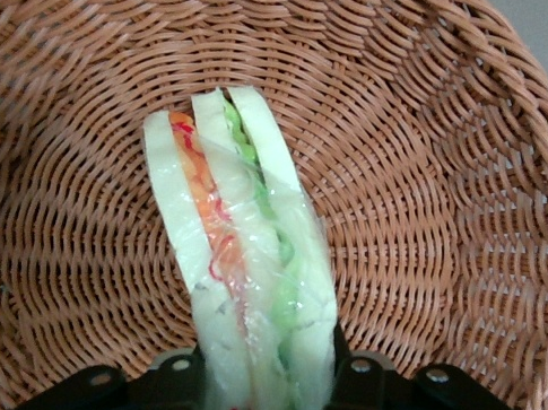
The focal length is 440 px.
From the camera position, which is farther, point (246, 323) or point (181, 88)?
point (181, 88)

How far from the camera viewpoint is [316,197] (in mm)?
204

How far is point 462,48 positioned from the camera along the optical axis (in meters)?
0.16

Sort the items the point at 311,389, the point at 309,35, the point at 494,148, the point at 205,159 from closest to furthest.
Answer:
the point at 311,389, the point at 205,159, the point at 494,148, the point at 309,35

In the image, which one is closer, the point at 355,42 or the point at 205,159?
the point at 205,159

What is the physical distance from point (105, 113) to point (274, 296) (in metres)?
0.13

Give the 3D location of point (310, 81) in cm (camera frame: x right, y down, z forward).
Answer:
(1.7, -5.7, 20.1)

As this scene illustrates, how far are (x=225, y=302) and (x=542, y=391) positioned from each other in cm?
13.3

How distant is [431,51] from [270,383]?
140 mm

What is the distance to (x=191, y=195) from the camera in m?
0.15

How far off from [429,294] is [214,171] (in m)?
0.12

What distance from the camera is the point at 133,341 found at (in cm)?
21.5

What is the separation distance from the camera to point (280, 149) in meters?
0.16

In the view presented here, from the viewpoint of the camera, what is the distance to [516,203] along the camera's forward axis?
0.18 m

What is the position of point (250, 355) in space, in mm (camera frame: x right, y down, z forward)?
(-7, 43, 128)

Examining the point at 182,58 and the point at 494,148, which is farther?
the point at 182,58

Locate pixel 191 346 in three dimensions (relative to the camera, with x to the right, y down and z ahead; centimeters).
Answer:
(-2.5, 4.3, 13.6)

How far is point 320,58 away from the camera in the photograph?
0.20 m

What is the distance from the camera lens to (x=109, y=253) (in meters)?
0.21

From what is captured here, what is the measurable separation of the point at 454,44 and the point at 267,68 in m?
0.08

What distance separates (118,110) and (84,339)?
0.11m

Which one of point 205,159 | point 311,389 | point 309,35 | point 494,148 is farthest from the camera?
point 309,35

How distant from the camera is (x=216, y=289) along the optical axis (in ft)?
0.44
